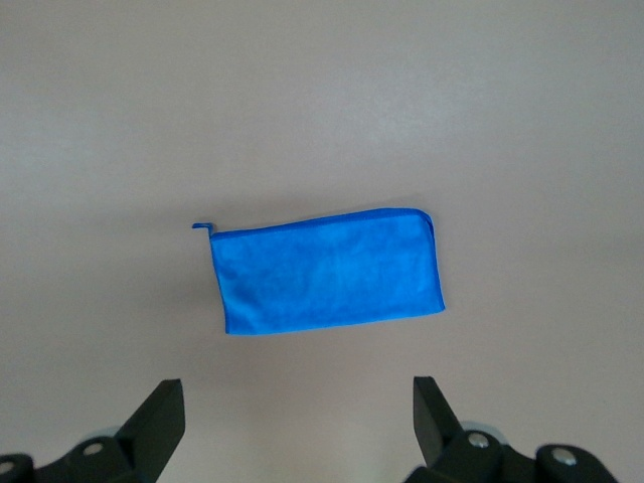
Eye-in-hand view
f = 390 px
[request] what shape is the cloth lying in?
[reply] roughly a rectangle
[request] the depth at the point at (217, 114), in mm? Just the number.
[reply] 480
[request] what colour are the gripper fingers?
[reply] black
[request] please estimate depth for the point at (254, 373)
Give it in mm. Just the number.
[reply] 559
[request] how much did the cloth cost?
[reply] i can't tell the cloth's price from a photo.
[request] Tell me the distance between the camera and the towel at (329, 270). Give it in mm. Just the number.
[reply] 521
